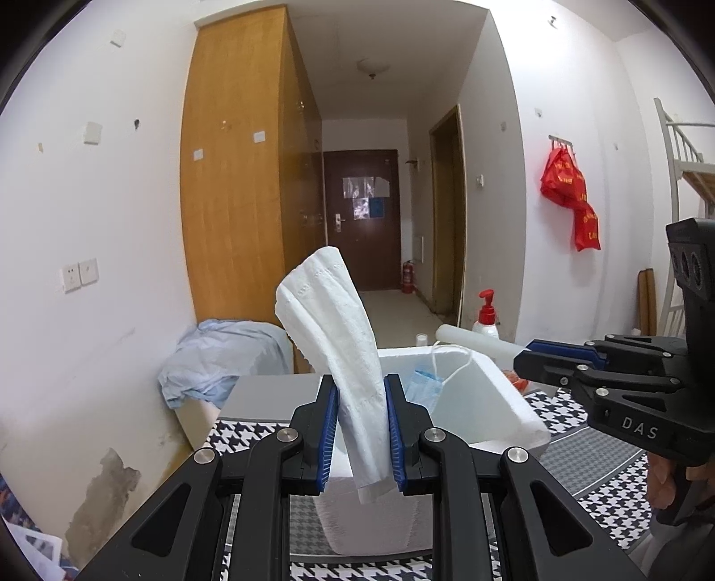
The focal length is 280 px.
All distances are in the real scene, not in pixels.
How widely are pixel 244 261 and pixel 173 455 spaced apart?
1076 mm

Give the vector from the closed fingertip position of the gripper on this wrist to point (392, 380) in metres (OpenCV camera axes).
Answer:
(0.014, -0.005, -0.015)

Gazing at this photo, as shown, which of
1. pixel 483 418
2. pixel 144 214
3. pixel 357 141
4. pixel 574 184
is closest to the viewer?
pixel 483 418

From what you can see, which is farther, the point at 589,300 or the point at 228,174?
the point at 589,300

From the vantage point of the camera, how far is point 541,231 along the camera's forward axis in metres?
1.22

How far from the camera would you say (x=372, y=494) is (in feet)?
0.32

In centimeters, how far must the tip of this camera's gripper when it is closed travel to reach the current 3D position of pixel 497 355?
10.4

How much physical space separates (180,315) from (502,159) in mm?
2040

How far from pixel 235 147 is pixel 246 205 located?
1.085 ft

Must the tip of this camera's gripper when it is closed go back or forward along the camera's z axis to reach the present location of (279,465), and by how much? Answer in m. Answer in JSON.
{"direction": "back", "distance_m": 0.065}

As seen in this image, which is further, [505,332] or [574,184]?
[505,332]

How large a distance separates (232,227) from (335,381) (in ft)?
4.61

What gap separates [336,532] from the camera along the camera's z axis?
0.564ft

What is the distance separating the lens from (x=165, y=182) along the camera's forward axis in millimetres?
1026

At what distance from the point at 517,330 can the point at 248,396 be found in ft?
4.78

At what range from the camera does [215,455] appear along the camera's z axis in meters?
0.07

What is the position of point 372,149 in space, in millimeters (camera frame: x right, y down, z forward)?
(187, -2265, 3389)

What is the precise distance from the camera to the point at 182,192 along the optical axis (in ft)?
3.87

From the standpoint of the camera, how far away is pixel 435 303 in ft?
9.74

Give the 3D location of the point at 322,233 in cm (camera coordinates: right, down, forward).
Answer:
(-46.4, -97.4, 337.4)

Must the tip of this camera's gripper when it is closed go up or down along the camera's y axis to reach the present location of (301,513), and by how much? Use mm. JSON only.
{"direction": "down", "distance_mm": 204}

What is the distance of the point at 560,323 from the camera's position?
4.604ft

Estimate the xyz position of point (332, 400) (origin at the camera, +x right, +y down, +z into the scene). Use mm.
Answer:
(-10, 34, 102)

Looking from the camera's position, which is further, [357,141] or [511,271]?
[357,141]

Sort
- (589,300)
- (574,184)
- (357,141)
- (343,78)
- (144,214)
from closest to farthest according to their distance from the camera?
1. (144,214)
2. (574,184)
3. (589,300)
4. (343,78)
5. (357,141)

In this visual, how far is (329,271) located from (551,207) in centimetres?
159.6

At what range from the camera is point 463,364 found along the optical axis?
0.954 ft
